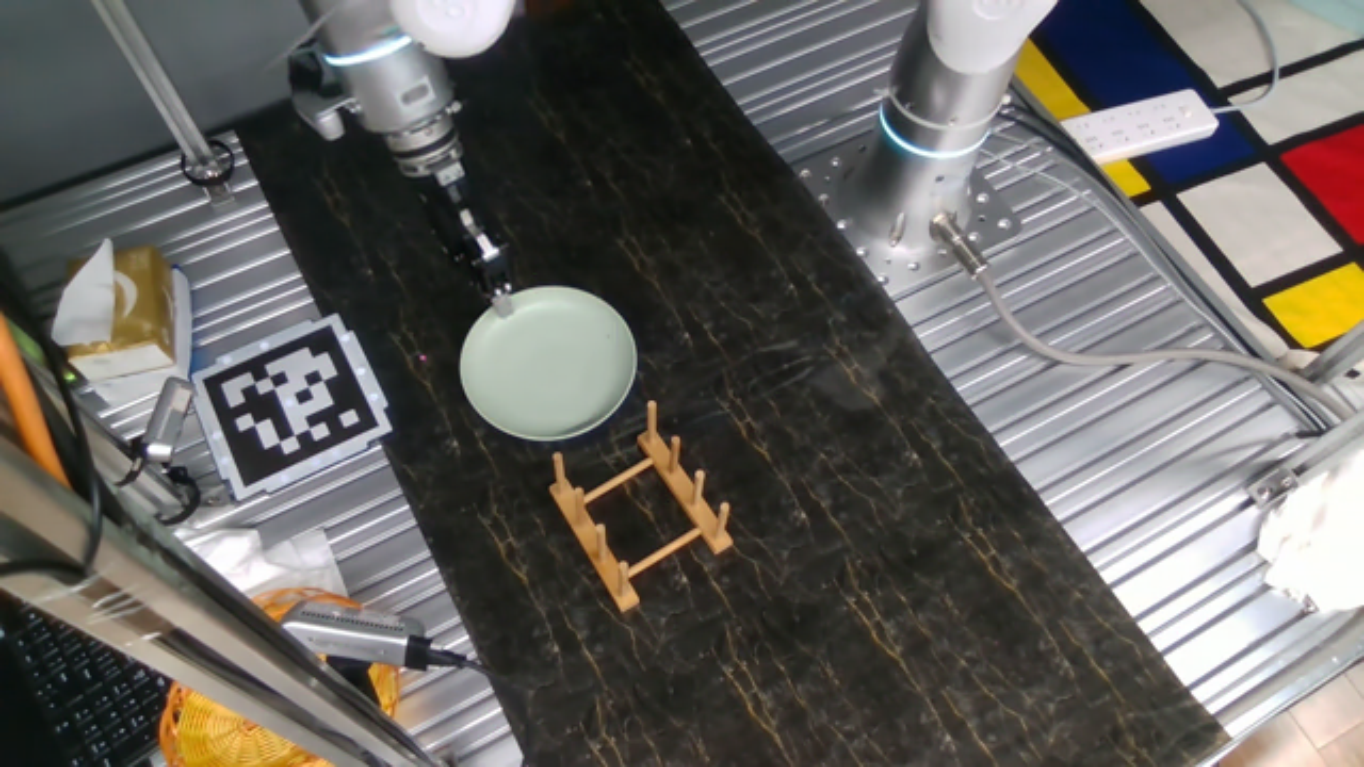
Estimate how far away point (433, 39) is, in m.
0.78
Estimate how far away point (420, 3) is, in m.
0.76
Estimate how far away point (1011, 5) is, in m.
0.89
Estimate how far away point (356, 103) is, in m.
0.93
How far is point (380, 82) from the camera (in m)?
0.91
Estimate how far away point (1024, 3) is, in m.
0.89
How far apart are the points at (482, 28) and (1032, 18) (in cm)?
49.9
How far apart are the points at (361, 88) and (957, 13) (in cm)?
55.5
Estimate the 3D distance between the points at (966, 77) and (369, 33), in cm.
57.0
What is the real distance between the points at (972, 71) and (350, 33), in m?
0.59
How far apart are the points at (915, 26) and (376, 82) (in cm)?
52.7
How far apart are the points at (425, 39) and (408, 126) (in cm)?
16.7
